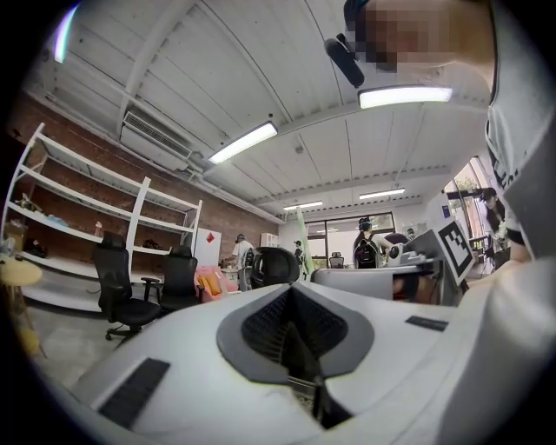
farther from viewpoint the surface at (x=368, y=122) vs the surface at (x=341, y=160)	The surface at (x=341, y=160).
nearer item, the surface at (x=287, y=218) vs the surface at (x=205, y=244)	The surface at (x=205, y=244).
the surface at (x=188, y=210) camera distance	2.04 metres.
